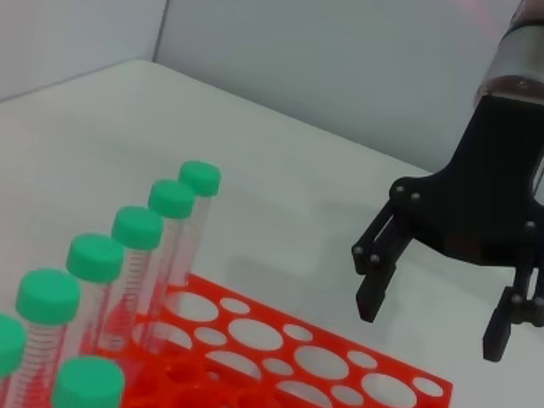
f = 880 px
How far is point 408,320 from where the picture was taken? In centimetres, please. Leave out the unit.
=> 62.3
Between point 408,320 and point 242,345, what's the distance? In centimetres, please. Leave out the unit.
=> 22.3
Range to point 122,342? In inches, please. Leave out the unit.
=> 15.9
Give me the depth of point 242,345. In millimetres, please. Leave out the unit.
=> 431
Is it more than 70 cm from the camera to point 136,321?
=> Nope.
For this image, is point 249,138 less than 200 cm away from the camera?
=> Yep.
